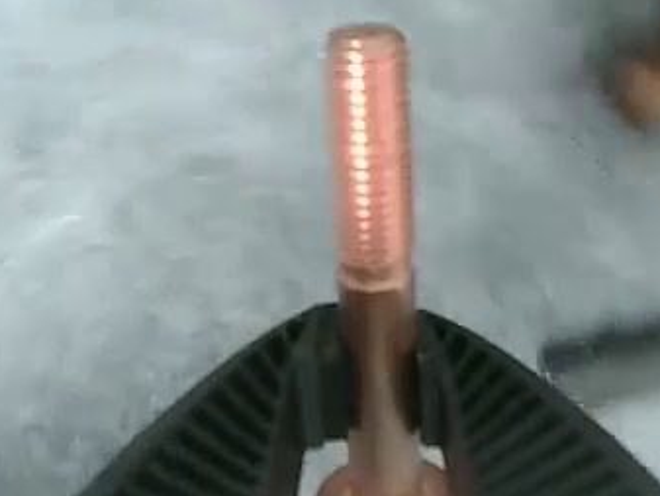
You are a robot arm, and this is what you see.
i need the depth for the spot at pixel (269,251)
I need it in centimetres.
22.0

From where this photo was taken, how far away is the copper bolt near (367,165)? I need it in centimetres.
10.1

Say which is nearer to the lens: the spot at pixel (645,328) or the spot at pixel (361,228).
spot at pixel (361,228)

